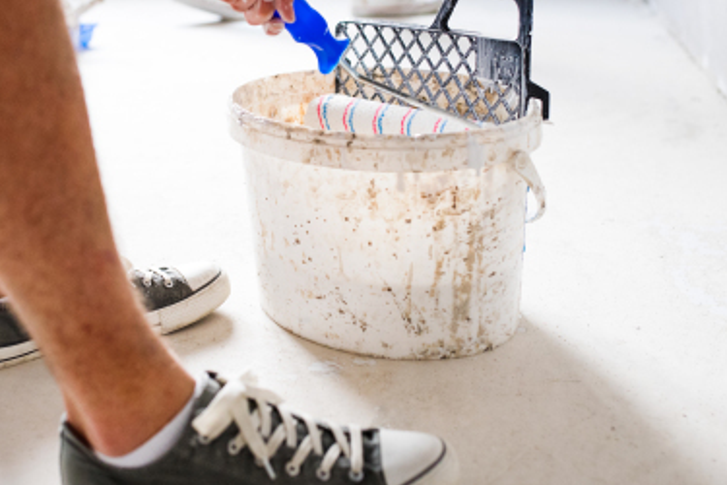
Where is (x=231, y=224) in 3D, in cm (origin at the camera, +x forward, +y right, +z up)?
(127, -21, 3)

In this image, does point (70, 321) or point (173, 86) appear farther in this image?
point (173, 86)

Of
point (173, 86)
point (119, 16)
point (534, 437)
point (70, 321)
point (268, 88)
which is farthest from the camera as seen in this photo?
point (119, 16)

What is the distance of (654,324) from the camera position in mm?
982

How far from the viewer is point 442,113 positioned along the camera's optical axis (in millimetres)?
928

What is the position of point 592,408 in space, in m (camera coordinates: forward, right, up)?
(0.83, 0.22, -0.16)

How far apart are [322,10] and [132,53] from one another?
0.79 meters

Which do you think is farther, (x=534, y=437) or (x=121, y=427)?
(x=534, y=437)

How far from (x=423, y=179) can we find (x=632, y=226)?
1.78 ft

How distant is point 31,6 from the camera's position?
0.51 metres

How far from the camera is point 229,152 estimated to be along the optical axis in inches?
61.8

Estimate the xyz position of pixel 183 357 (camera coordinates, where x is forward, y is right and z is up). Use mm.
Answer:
(927, -206, -132)

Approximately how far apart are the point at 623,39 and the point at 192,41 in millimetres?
1268

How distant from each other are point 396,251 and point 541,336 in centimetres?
23

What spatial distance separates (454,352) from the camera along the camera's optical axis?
905 millimetres

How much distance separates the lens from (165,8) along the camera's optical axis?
306 cm

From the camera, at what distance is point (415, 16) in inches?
107

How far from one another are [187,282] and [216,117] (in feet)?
2.89

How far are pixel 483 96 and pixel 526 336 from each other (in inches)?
11.1

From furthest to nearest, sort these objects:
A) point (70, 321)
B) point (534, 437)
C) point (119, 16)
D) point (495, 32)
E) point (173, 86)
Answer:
point (119, 16), point (495, 32), point (173, 86), point (534, 437), point (70, 321)

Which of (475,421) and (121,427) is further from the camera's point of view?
(475,421)

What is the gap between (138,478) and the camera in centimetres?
64

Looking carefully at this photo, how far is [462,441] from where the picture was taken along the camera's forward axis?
2.56 ft
